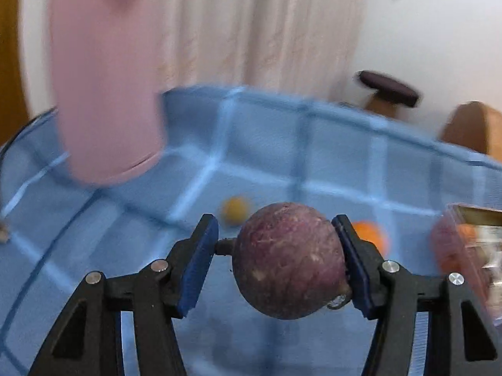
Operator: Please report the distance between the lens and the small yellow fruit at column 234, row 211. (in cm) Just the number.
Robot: 21
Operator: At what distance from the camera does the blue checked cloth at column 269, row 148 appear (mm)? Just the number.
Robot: 297
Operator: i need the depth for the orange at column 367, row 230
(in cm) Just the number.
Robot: 18
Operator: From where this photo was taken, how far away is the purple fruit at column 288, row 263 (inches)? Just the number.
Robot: 3
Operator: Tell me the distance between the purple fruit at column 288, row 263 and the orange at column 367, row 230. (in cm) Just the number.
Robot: 14
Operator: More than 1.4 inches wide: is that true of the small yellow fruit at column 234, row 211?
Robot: No
